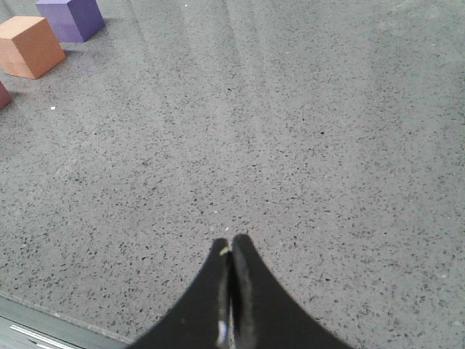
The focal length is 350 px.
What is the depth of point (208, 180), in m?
0.295
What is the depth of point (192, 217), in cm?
27.0
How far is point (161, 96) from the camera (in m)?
0.404
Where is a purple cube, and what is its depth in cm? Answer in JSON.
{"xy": [75, 19], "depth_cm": 53.7}
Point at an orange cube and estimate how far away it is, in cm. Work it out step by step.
Pixel: (31, 51)
Opposite edges: (32, 17), (32, 78)
Apparent size = 78 - 17 = 61 px
Real size ~ 8.2 cm
Distance = focal length * real size / apparent size = 350 * 8.2 / 61 = 47.0 cm
